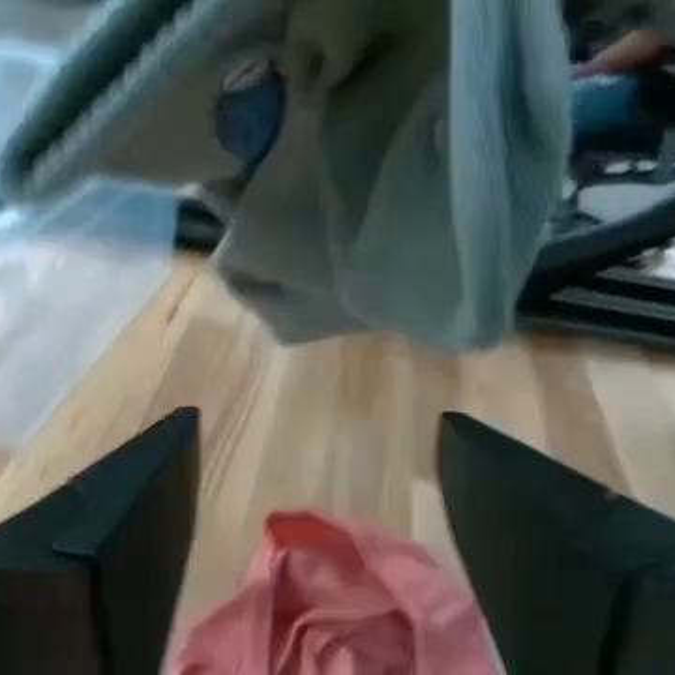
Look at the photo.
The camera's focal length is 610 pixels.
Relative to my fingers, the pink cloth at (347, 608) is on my right.
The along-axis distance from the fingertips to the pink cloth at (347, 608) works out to twelve centimetres.
